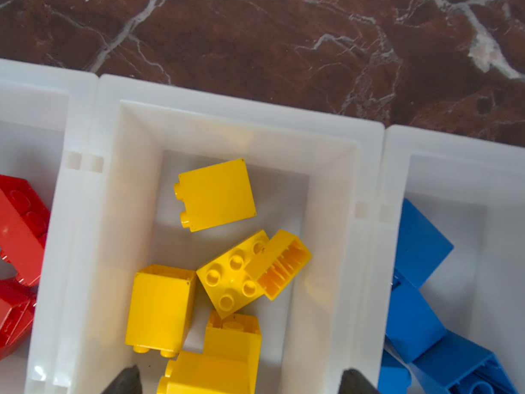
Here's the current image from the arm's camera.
If you use the small yellow lego at (277, 264) as a reference, is the blue lego at (462, 379) on the left or the right in the photo?

Right.

Which side of the small yellow lego at (277, 264) is the red lego at (2, 198) on in the image, left or right?

Left.

To get to the blue lego at (462, 379), what vertical direction in the photo does the small yellow lego at (277, 264) need to move in?

Down.

Quick one: the yellow lego brick at (213, 191) wider than 0.7 inches? (Y/N)

Y.

Hey, how would you shift the yellow lego brick at (213, 191) so it ends up where the red lego at (2, 198) is? Use the camera's left/right, up/down and forward/back.

Left by 4.8 inches, then down by 0.1 inches, then forward by 0.1 inches.

Fingers open to 0.4 inches. Is the small yellow lego at (277, 264) narrow enough for them? (Y/N)

N.

